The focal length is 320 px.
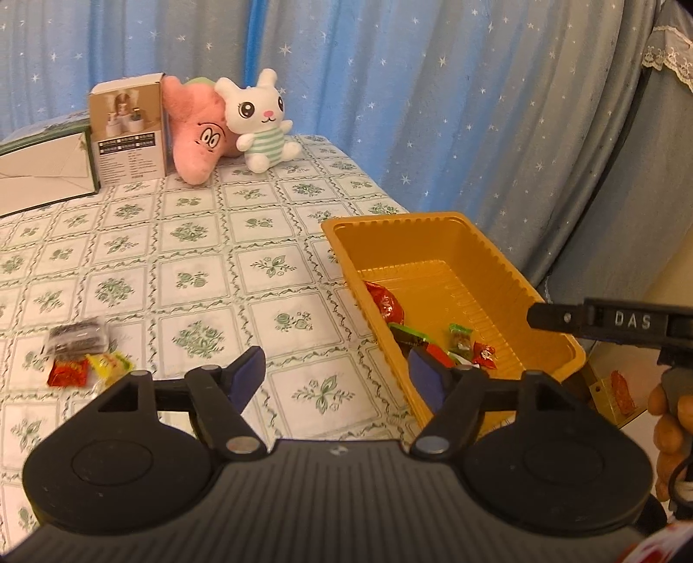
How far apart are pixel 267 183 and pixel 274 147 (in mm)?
74

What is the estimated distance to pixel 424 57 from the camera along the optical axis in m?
0.691

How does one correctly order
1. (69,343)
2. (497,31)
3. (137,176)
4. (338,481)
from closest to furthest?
1. (338,481)
2. (69,343)
3. (137,176)
4. (497,31)

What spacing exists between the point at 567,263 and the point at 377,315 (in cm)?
112.4

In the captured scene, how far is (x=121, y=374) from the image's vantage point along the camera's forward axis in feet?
0.793

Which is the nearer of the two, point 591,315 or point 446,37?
point 591,315

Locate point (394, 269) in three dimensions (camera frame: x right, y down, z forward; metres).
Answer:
(0.074, -0.006, 0.421)

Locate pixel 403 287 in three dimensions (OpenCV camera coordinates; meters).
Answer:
(0.082, 0.017, 0.400)

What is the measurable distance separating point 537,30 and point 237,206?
0.962m

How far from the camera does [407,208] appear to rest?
3.208 feet

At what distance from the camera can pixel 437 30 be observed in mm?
632

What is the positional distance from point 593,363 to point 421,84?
128.1cm

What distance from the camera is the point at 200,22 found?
0.503 metres

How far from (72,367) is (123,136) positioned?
1.325 ft

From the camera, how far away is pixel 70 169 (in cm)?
39.4

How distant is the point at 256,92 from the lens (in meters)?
0.492

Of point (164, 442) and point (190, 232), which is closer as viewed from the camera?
point (164, 442)

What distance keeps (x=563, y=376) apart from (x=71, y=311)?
0.527 m

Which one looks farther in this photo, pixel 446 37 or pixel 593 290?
pixel 593 290

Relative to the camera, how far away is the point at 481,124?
0.849m

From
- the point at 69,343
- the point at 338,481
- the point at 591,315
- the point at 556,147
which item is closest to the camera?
the point at 338,481

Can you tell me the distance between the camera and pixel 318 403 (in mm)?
270

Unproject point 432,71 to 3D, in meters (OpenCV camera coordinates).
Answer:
(0.247, -0.534, 0.707)
